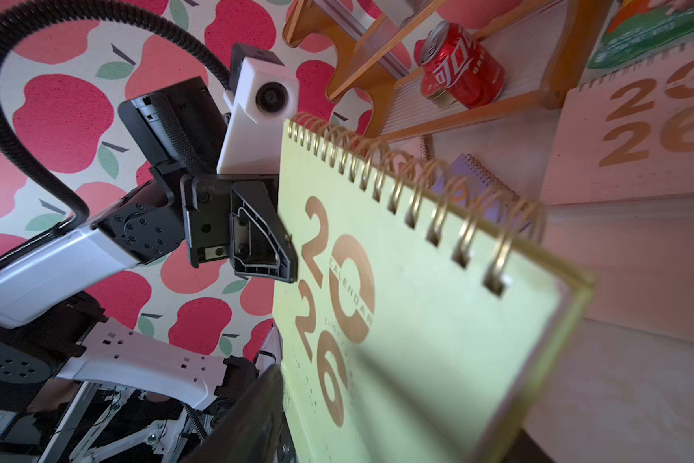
Should a stitched panorama frame go on the left or right edge to reveal more space on the pink calendar's side of the gripper?
1. left
2. right
2
If you stood in front of the camera looking at it, would the green packet seen at (x=660, y=37) be on your right?
1. yes
2. no
2
Treated as a south-up map, would the green packet seen at (x=660, y=37) lie to the north of the pink calendar?
1. no
2. yes
1
Would the pink calendar survive a crop that discards the right half of the image?
1. yes
2. no
2
